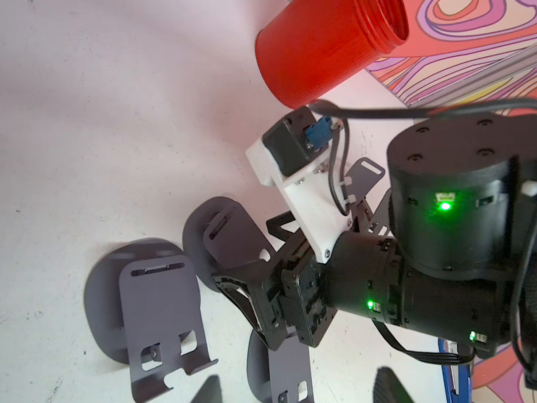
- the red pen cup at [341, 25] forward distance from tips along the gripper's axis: 30.0 centimetres
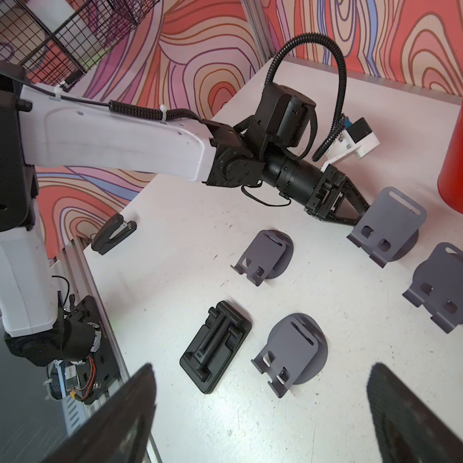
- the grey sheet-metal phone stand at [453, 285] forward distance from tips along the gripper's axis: 16.8 centimetres
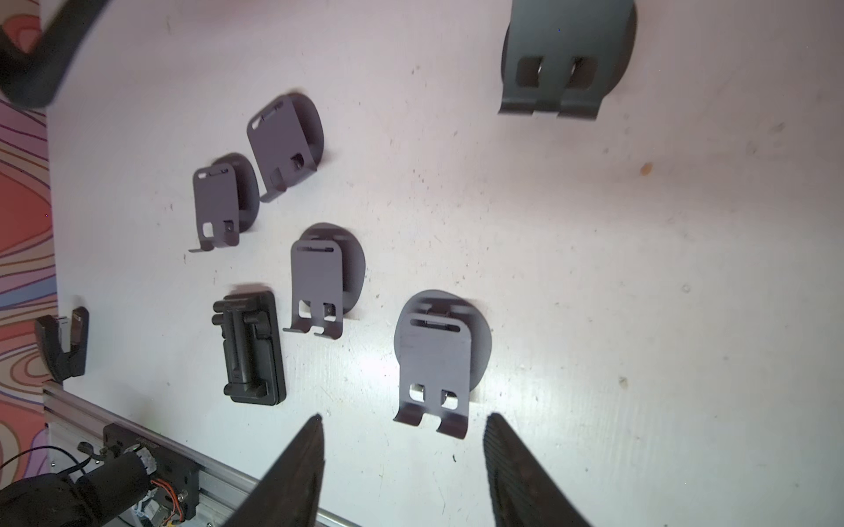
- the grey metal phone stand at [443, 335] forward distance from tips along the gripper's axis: 12.8 centimetres
